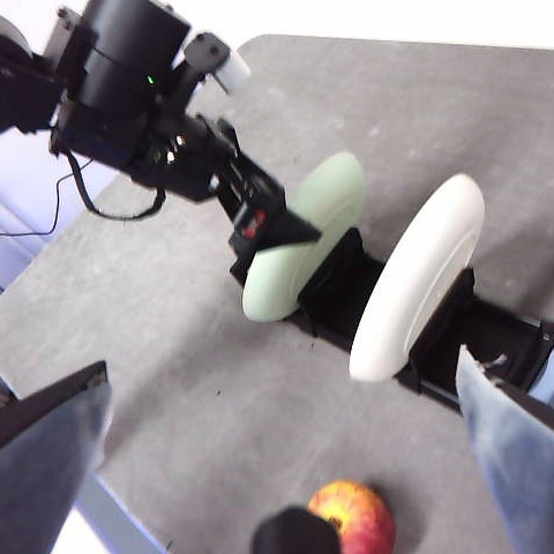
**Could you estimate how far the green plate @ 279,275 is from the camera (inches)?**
18.7 inches.

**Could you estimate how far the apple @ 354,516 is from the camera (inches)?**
16.1 inches.

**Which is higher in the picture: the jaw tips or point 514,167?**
Point 514,167.

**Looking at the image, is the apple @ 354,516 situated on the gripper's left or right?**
Right.

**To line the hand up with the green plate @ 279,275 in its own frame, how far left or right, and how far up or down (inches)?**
Left by 0.3 inches; down by 3.9 inches.

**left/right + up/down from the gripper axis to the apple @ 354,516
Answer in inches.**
Right by 2.1 inches; down by 9.9 inches.

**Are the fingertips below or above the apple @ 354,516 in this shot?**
Above.

